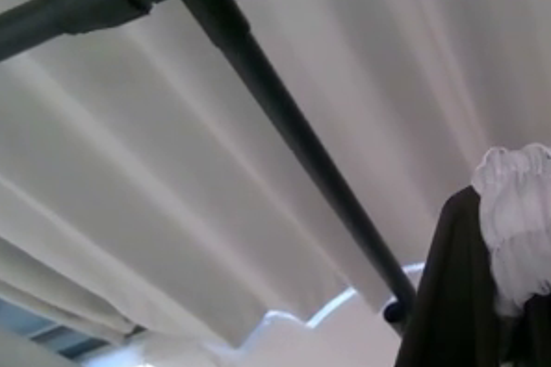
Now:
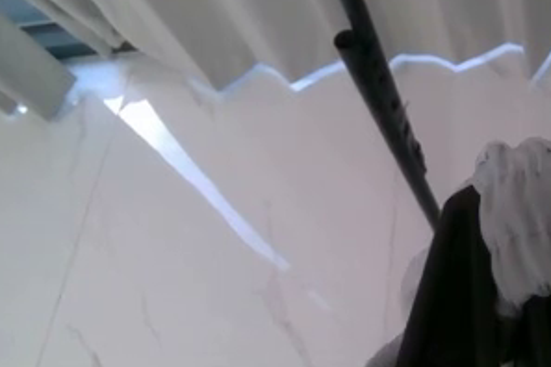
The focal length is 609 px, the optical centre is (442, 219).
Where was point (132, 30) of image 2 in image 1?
[141, 312]
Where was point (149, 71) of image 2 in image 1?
[164, 347]
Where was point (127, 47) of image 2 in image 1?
[139, 329]
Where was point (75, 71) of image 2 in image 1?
[90, 366]
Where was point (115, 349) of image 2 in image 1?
out of view
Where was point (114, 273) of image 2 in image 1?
out of view
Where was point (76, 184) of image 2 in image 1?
out of view
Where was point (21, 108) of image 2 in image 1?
out of view
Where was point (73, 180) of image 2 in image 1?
out of view
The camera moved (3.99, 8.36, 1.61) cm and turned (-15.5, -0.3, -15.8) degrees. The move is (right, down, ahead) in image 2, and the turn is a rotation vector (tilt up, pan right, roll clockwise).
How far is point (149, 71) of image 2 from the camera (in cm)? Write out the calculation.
Same point in image 1: (164, 347)
Lens distortion: small
Without the rotation = (164, 347) rotated by (15.5, 0.3, 15.8) degrees = (167, 103)
Parallax in y = 103 - 71 = 32 px
Pixels from centre = 103 - 219 = -116 px
Depth = (focal length * move down - pixels from centre * move ahead) / parallax = (609 * 8.36 - (-116) * 1.61) / 32 = (5091.24 - (-186.76)) / 32 = 5278 / 32 = 164.9 cm
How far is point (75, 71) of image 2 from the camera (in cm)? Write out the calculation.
Same point in image 1: (90, 366)
Lens distortion: too large to triangulate
Estimated depth ~ 171.4 cm
